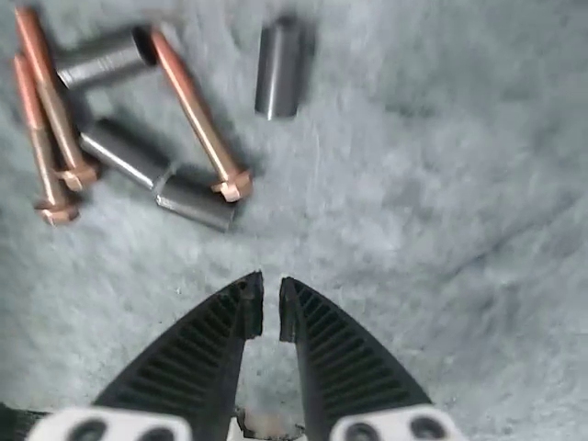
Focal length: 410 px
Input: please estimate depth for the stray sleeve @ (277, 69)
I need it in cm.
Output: Roughly 16.1 centimetres from the viewpoint.
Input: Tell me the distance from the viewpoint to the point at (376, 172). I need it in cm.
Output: Roughly 19.2 centimetres from the viewpoint.
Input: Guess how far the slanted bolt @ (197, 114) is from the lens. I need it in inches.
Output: About 6.8 inches.
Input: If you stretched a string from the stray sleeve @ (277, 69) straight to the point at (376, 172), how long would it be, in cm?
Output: About 6.5 centimetres.
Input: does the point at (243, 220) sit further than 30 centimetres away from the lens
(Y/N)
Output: N.
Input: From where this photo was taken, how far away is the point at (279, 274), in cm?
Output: I'd say 21.8 centimetres.
